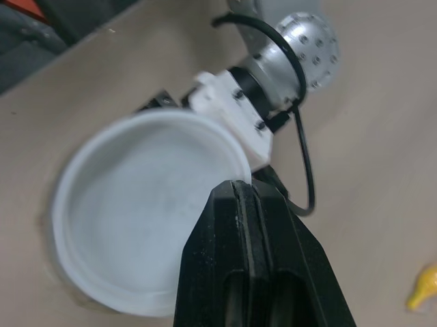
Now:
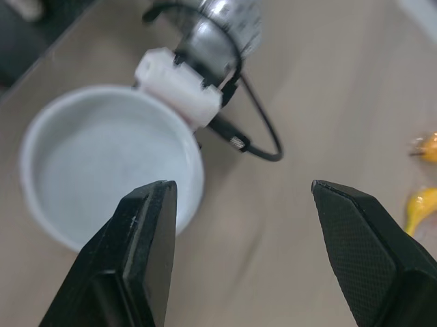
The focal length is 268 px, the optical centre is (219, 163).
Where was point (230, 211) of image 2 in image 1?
hidden
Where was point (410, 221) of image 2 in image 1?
[418, 293]
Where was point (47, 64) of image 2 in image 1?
[104, 36]
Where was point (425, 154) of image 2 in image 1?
out of view
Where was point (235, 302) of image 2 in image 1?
out of view
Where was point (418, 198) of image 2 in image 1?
[435, 274]
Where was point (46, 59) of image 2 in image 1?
[104, 31]
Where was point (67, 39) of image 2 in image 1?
[131, 14]
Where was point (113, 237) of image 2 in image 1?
on the gripper
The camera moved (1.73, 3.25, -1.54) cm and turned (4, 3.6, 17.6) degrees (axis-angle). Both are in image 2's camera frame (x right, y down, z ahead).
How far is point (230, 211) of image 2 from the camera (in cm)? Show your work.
In image 1: hidden, so can't triangulate
Depth by eye: about 27.4 cm
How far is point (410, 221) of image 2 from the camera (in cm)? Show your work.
In image 1: (418, 293)
Lens distortion: small
With the camera's turn undone = (418, 293) rotated by (-4, -3.6, -17.6) degrees = (430, 246)
Shift in y = 246 - 221 = 25 px
Pixels from centre = 246 - 163 = 83 px
Depth = (focal length * move down - pixels from centre * move ahead) / shift = (268 * 3.25 - 83 * (-1.54)) / 25 = (871 - (-127.82)) / 25 = 998.82 / 25 = 40.0 cm
